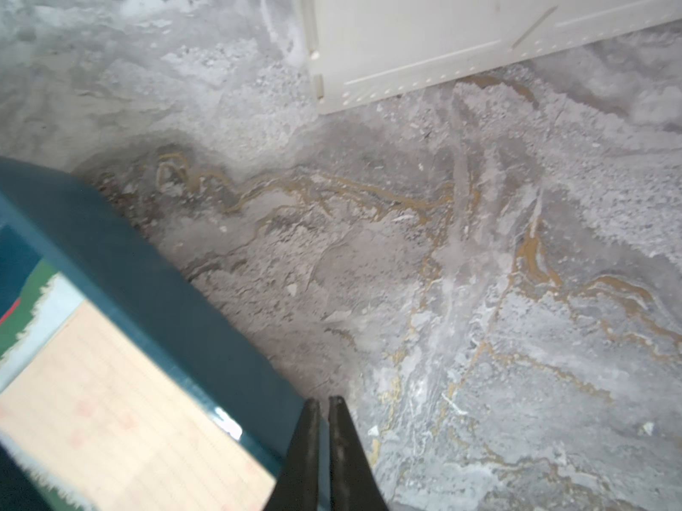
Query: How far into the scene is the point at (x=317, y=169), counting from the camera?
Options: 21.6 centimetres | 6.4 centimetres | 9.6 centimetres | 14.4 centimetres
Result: 14.4 centimetres
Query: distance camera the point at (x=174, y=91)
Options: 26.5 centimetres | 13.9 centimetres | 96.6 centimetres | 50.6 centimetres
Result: 13.9 centimetres
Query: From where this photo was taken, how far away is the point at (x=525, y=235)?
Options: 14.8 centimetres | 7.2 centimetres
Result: 14.8 centimetres
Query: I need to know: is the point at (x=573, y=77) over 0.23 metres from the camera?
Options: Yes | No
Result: No
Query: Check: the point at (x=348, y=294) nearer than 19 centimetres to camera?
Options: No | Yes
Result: Yes
